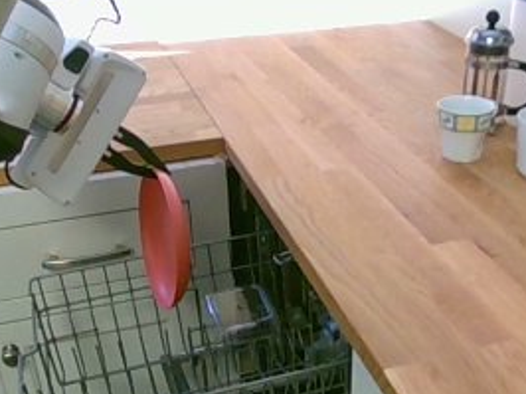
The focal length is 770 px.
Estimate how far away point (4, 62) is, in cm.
75.3
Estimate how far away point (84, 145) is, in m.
0.950
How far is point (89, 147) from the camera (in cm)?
95.5
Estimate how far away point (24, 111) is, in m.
0.773
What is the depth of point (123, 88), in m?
0.954
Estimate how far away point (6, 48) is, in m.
0.755
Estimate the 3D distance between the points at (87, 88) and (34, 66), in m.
0.152
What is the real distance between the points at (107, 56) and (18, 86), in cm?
18.4
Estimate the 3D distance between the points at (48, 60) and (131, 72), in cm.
17.6
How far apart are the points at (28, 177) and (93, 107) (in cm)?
11.6
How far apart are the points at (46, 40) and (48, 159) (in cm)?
18.6
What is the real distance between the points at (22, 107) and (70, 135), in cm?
16.9
